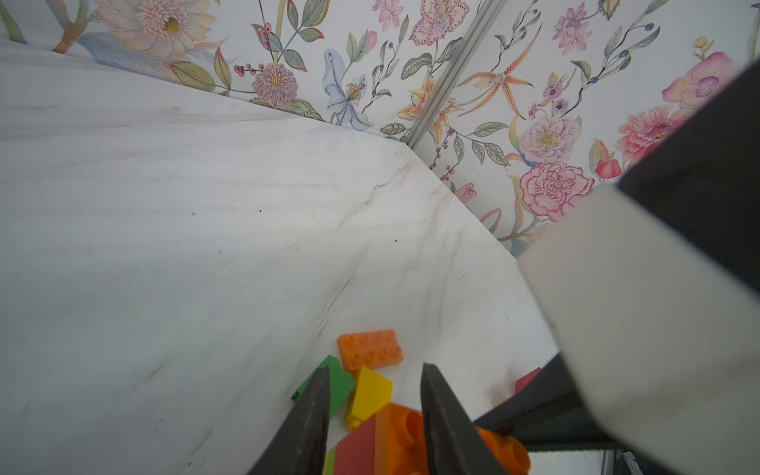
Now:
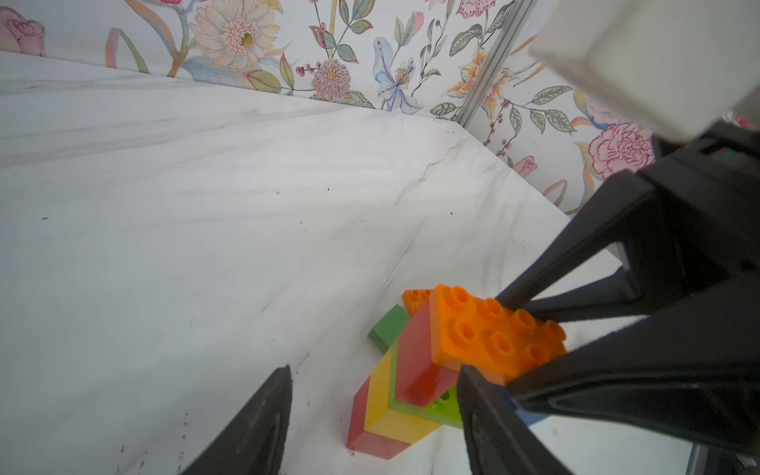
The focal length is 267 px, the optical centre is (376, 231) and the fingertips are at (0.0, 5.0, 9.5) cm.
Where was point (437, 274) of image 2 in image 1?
[377, 310]
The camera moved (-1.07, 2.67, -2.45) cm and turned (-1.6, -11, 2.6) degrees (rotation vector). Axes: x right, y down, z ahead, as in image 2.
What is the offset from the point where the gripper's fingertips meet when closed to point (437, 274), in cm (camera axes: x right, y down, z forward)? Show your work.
Same point in image 1: (377, 310)
Lens distortion: small
With the camera's turn undone = (377, 310) rotated by (1.6, 11, -2.6) degrees = (432, 302)
Shift in y = 302 − 274 = 28 px
Pixels from centre = 302 − 231 = 71 px
Depth = (focal length × move down − pixels from centre × move ahead) / shift = (267 × 2.67 − 71 × (-2.45)) / 28 = (712.89 − (-173.95)) / 28 = 886.84 / 28 = 31.7 cm
Right of the camera ≈ 7.2 cm
Down from the camera ≈ 4.7 cm
Offset = (right, down, depth) − fingertips = (7.2, 4.7, 31.7) − (0.0, 5.0, 9.5) = (7.2, -0.3, 22.2) cm
Between the fingers? no
